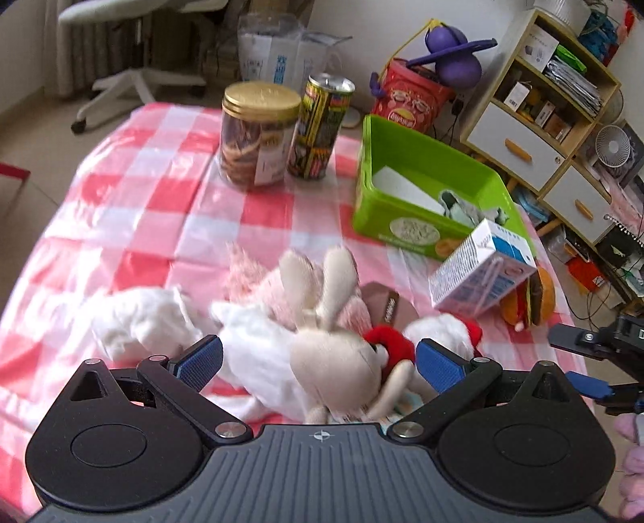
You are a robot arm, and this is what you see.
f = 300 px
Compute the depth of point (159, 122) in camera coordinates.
15 inches
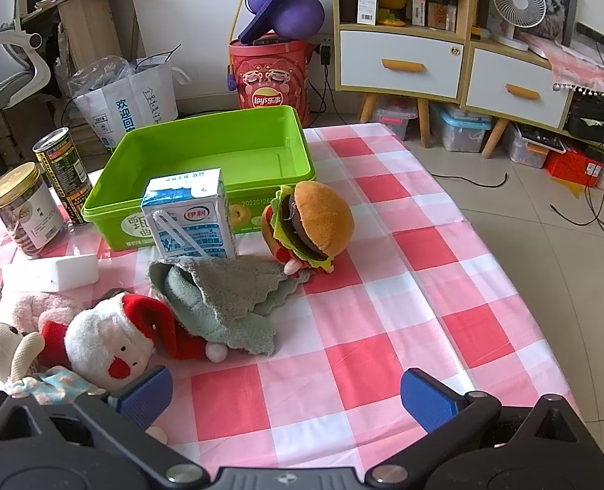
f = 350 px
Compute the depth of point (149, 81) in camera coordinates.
40 inches
